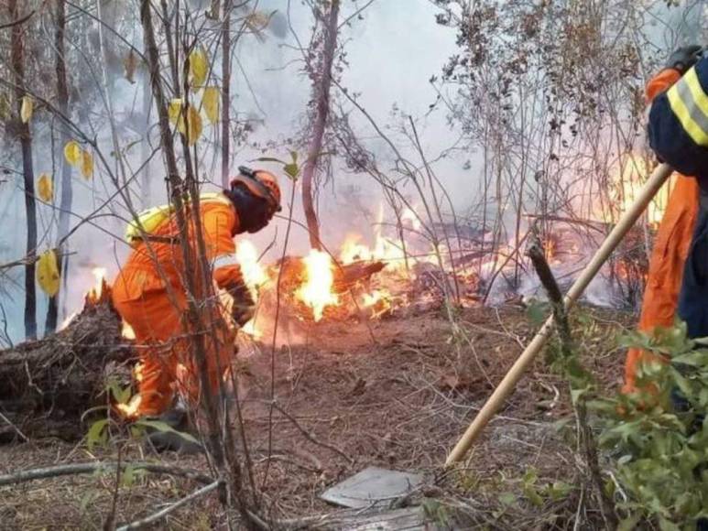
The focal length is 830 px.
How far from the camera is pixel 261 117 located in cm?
949

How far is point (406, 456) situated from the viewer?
3910 mm

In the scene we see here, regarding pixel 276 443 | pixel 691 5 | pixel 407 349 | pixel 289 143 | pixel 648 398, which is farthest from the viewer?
pixel 289 143

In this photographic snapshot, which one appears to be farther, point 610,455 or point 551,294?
point 610,455

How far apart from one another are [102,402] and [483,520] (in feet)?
10.4

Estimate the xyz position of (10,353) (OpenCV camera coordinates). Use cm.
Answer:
(-210, 54, 504)

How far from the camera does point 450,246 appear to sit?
7.59 metres

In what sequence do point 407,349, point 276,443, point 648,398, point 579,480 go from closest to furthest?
point 648,398 < point 579,480 < point 276,443 < point 407,349

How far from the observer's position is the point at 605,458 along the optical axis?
105 inches

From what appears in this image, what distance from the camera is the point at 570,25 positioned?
6.91 m

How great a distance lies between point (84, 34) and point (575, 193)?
16.2 ft

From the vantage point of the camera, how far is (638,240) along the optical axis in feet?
22.3

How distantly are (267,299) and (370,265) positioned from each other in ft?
3.16

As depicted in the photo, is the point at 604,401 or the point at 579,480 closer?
the point at 604,401

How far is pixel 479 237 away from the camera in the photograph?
8.01 meters

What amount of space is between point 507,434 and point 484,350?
1878 mm

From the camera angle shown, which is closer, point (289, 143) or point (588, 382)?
point (588, 382)

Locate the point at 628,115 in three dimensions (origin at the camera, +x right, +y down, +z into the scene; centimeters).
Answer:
(230, -125, 689)

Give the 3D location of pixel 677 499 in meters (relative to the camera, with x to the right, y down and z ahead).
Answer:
(0.69, 0.50, 1.76)

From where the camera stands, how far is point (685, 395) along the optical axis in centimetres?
176

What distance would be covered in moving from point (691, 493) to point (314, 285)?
5.65m

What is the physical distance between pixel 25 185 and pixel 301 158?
2.95m

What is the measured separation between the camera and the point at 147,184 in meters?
7.52
